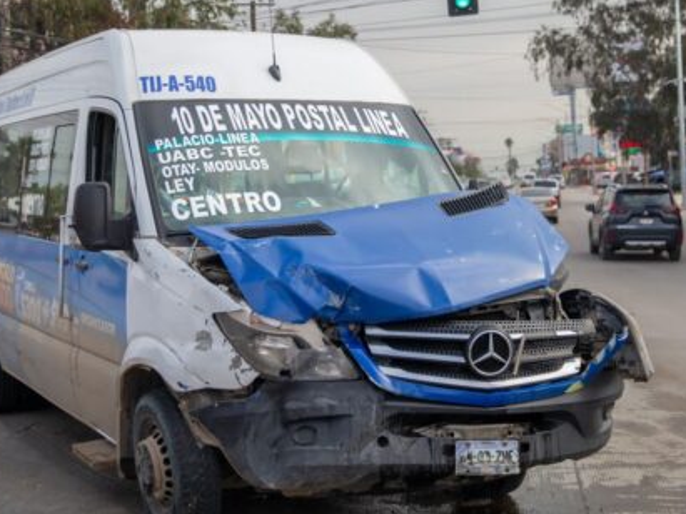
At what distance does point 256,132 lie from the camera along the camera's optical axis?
6.15 meters

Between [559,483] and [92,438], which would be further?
[92,438]

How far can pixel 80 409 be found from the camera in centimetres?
666

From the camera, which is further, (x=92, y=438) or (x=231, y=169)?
(x=92, y=438)

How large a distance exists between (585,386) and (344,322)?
45.9 inches

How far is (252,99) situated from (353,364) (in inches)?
81.6

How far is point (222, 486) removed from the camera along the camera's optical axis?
5.42 m

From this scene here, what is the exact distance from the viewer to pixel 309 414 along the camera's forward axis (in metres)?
4.72

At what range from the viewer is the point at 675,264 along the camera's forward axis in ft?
79.1

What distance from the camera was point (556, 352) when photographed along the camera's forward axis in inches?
199

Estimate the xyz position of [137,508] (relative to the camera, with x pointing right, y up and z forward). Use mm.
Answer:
(-1098, -1343, 6150)

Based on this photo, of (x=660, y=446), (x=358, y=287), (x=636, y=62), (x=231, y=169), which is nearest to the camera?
(x=358, y=287)

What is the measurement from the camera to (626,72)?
58.5 meters

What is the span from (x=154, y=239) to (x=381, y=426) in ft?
4.91

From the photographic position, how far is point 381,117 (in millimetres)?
6608

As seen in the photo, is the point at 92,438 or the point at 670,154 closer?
the point at 92,438

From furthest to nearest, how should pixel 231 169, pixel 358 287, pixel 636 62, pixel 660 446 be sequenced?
pixel 636 62
pixel 660 446
pixel 231 169
pixel 358 287

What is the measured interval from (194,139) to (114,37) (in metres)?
0.82

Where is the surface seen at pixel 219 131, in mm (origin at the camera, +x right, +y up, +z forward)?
(-657, 672, 6077)

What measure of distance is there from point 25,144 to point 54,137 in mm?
793

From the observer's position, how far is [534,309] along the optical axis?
5.15m

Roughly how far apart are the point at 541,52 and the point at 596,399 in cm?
5422

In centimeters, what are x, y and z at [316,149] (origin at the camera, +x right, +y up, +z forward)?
(-14, 58, 618)
